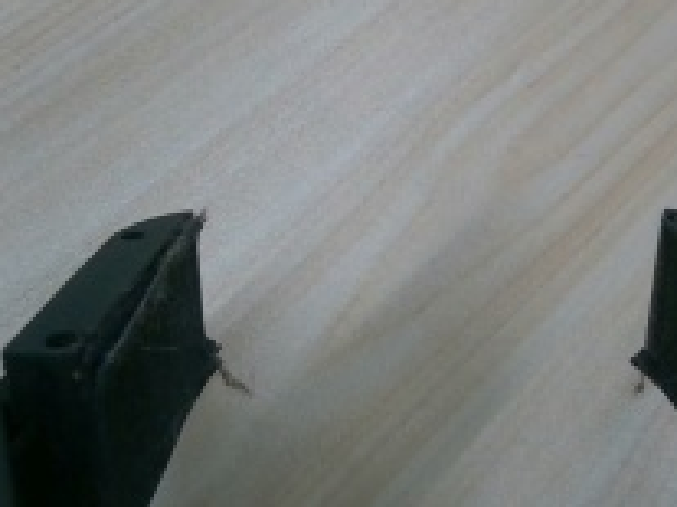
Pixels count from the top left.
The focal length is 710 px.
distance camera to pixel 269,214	13.0 cm
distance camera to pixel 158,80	13.5 cm
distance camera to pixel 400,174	13.6 cm
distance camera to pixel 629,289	13.5 cm
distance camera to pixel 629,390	12.9 cm
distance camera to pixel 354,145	13.7 cm
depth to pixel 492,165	14.0 cm
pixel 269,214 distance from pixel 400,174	2.6 cm
